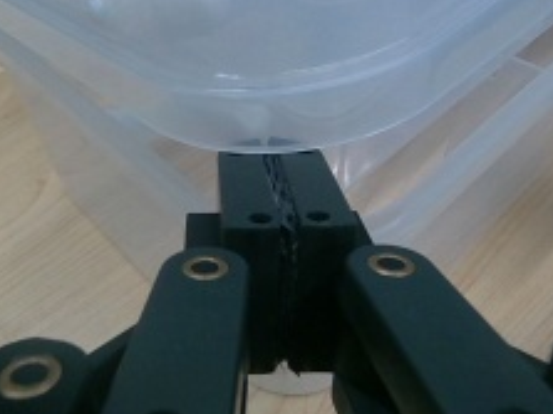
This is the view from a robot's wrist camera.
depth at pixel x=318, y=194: 3.6 in
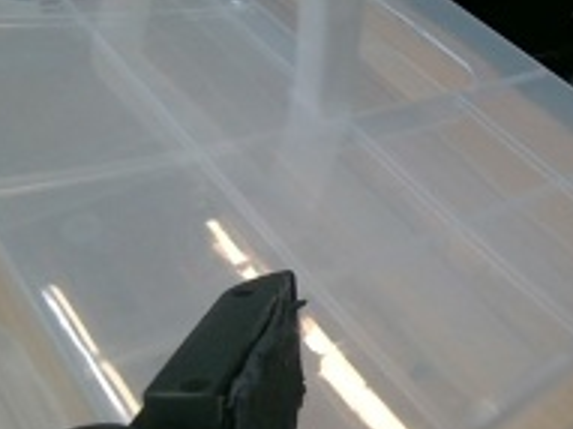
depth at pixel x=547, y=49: 64.5 in
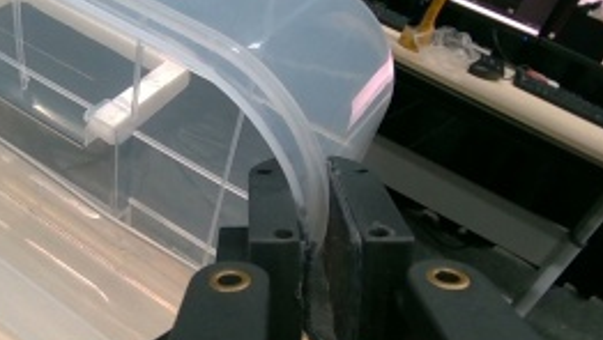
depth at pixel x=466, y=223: 64.0 in
